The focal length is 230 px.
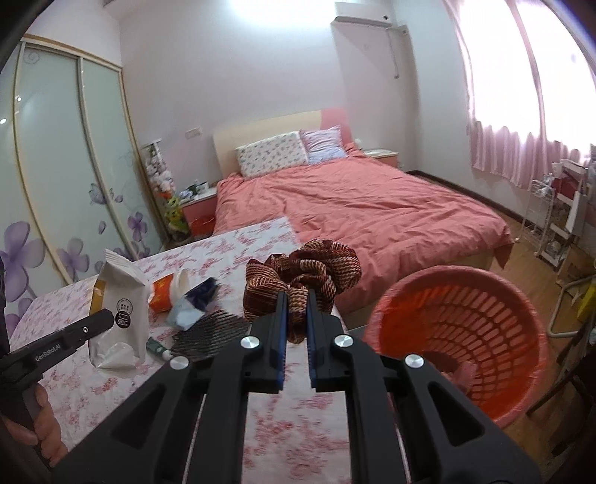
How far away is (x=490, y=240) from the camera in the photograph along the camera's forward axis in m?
0.79

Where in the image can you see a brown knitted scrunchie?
(301, 272)

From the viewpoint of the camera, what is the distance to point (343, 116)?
229.5 cm

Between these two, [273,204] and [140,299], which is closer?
[140,299]

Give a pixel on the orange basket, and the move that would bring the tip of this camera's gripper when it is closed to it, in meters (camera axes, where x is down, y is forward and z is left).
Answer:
(465, 334), offset (0.143, 0.202, -0.329)

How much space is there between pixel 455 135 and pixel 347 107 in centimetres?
134.9

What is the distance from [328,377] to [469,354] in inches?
18.22

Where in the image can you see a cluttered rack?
(558, 208)

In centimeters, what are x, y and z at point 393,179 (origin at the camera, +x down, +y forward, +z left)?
(-44.6, 146.3, -67.7)

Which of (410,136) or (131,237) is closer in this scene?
(131,237)

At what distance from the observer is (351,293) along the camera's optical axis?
27.66 inches

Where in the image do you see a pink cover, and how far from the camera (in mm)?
(354, 208), 1173 mm

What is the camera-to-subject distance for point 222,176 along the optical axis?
225.0 centimetres

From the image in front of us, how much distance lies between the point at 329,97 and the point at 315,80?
261mm

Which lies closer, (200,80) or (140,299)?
(140,299)

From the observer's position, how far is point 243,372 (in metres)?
0.06

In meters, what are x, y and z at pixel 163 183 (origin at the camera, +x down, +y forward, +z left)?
(-0.623, 2.034, 1.381)

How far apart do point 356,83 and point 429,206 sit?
2.07m

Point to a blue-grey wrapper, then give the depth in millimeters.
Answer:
(194, 302), 308 millimeters

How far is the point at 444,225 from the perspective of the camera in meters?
0.84

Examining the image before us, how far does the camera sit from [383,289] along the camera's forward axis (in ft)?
2.34

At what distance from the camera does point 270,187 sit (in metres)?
1.78
